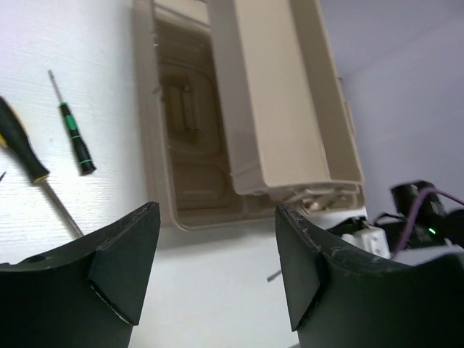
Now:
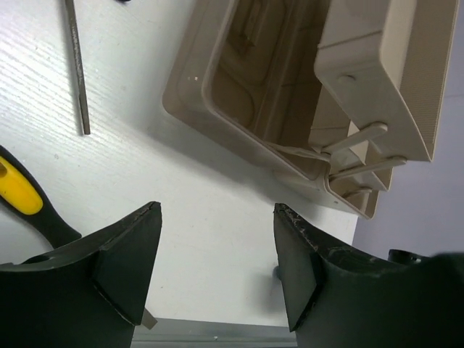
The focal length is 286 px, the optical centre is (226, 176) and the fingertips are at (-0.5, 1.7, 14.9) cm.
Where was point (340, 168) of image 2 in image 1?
[312, 195]
